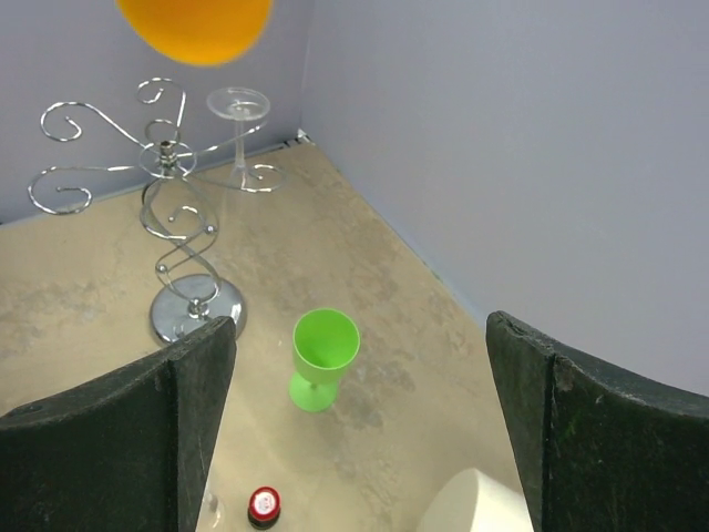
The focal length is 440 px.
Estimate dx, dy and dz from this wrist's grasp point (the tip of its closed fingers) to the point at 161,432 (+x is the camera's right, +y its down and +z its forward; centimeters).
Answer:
(-4.3, 2.0, -5.5)

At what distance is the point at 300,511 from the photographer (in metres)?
0.565

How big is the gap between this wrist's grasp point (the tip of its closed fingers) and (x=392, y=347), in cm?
60.2

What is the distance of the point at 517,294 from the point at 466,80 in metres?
0.351

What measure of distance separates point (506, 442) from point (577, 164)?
42.6 centimetres

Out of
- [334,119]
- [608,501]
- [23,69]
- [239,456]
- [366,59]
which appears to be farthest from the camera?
[334,119]

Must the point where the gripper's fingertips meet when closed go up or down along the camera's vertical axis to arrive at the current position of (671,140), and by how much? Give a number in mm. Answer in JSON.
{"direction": "up", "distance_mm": 162}

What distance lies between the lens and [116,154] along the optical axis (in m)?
0.819

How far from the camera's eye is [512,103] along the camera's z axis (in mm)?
608

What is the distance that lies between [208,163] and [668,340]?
891mm

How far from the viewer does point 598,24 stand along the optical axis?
19.30 inches

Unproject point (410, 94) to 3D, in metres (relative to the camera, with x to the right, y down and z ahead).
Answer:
(0.083, -0.304, 0.746)

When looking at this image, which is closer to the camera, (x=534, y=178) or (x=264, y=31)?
(x=534, y=178)

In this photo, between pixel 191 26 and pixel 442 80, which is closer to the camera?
pixel 191 26

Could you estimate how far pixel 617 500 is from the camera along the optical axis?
0.074 meters

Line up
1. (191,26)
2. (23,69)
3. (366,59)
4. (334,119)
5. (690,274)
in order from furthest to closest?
(334,119) → (366,59) → (23,69) → (690,274) → (191,26)

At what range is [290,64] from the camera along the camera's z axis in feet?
3.003

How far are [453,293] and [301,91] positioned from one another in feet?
1.868

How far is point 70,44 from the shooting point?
25.42 inches

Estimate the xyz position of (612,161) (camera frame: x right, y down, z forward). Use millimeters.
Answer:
(310, -137, 533)

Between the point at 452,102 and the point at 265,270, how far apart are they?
0.425 m

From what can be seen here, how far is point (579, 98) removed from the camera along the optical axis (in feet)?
1.755

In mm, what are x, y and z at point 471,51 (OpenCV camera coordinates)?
(159, -319, 626)

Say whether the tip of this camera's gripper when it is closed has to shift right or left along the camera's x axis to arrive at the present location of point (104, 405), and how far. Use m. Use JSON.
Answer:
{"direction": "left", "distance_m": 0.045}

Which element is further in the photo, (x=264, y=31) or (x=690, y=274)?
(x=264, y=31)

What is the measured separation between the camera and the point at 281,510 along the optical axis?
1.845ft

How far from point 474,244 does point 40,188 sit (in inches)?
30.76
